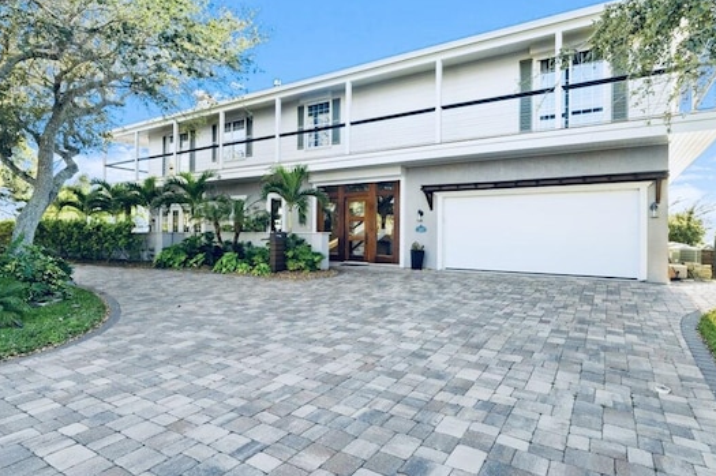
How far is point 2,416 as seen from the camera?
3.08 metres

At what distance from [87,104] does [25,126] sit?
5.48 ft

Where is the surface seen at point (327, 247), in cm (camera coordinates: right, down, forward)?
(-88, 29, 1230)

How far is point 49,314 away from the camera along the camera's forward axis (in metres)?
6.32

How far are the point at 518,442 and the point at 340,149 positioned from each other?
1246 centimetres

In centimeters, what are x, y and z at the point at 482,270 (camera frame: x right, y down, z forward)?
(356, 94, 1161)

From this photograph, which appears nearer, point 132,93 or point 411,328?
point 411,328

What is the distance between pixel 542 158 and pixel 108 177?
1861 cm

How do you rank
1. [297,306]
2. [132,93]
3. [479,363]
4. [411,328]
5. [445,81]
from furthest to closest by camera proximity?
[445,81] > [132,93] > [297,306] > [411,328] > [479,363]

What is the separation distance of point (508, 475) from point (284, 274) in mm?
9193

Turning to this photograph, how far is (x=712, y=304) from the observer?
713cm

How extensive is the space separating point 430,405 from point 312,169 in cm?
1090

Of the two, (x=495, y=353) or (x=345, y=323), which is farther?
(x=345, y=323)

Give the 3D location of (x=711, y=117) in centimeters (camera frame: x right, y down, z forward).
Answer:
(703, -238, 800)

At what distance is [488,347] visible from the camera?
186 inches

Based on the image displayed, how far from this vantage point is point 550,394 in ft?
11.2

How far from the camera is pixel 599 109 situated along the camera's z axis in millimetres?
10157

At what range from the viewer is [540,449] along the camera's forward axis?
2.59 meters

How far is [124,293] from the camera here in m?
8.57

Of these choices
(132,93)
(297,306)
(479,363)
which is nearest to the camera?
(479,363)

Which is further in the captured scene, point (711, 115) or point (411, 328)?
point (711, 115)

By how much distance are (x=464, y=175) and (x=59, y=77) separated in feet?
32.8

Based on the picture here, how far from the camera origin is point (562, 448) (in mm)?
2609
